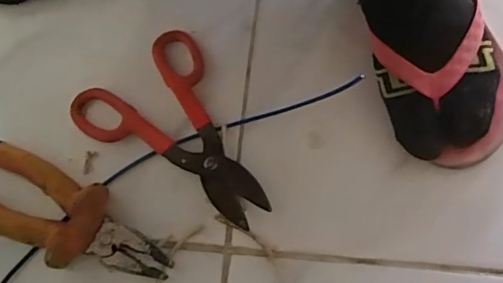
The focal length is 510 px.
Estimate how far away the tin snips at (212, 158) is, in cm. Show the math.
Edge pixels: (151, 46), (269, 211)
Actual size ≈ 16.8 cm
Size in the image = √((269 - 151)² + (211 - 46)²) = 203 px
Depth = focal length · actual size / size in the image = 510 · 16.8 / 203 = 42.2 cm
